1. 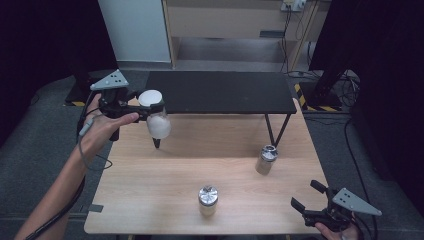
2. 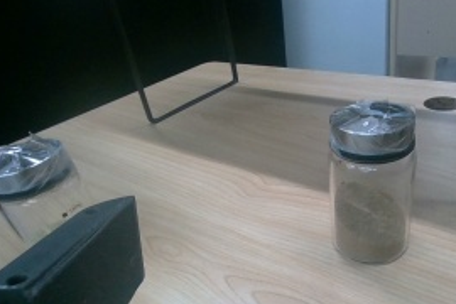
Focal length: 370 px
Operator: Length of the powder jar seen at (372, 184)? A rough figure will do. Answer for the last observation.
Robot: 5 in
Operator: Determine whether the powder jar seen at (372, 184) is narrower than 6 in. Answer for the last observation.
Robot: yes
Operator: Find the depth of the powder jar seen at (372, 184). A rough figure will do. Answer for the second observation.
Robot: 10 in
